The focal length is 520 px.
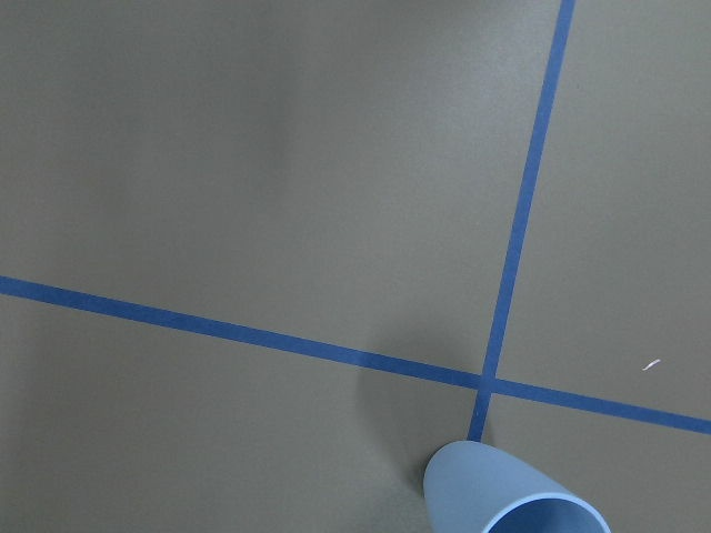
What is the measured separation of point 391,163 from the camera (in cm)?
33.1

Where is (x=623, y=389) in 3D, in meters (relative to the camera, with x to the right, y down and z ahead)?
(0.188, 0.084, 0.363)

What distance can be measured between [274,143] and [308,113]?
28 millimetres

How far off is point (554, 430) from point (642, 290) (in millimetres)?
116

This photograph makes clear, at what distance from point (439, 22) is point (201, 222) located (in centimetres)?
19.8

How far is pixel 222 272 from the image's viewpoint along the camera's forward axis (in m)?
0.317

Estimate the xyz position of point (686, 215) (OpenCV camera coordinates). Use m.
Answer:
(0.234, -0.038, 0.366)

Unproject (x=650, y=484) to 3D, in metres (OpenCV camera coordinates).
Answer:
(0.211, 0.155, 0.369)

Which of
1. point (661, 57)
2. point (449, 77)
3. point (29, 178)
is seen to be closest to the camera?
point (29, 178)

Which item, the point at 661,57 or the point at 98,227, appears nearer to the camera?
the point at 98,227

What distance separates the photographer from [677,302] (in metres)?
0.367

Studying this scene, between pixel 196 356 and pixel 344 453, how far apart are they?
0.113 m

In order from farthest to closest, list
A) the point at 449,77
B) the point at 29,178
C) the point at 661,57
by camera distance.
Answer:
the point at 661,57
the point at 449,77
the point at 29,178

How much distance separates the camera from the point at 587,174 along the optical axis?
353mm

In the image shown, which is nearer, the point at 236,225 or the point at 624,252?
the point at 236,225

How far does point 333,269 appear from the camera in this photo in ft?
1.074

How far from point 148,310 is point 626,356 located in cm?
32.0

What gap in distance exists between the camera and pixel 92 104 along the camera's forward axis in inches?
11.88

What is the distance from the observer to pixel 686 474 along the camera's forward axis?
1.226 feet

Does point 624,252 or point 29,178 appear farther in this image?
point 624,252

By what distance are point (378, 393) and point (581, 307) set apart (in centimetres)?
15.2

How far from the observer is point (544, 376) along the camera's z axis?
35.3 centimetres

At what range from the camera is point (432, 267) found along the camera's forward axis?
33.8cm
